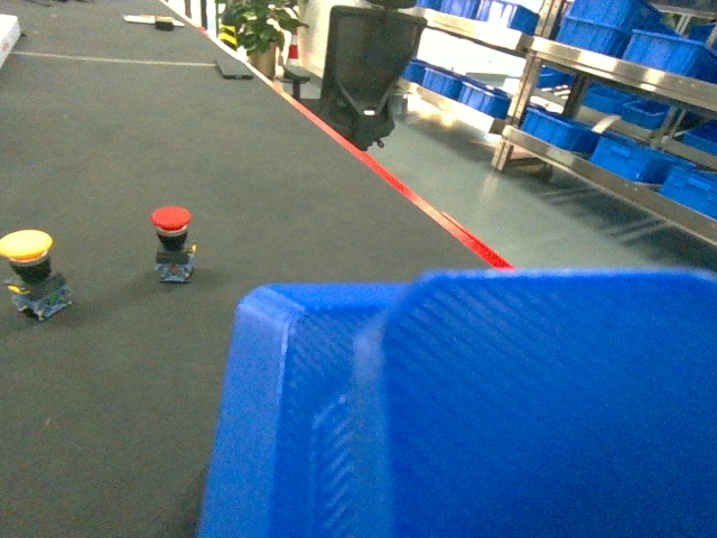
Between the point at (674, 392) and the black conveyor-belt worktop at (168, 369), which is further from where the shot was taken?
the black conveyor-belt worktop at (168, 369)

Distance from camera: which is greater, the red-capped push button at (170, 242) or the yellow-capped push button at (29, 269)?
the red-capped push button

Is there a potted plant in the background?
Yes, there is a potted plant in the background near the top of the photo.

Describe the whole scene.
A long dark work surface stretches away from the camera, with two small capped objects on its left side and a large blurry blue shape close to the lens. Beyond its edge are a dark chair, a leafy plant and a grey floor. Metal shelves holding blue bins stand on the right.

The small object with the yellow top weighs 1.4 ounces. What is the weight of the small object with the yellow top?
It weighs 1.4 ounces.

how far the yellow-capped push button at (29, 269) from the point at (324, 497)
41.5 cm

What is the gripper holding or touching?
I can't tell whether the gripper is holding or touching anything, because no fingers or jaws can be clearly made out.

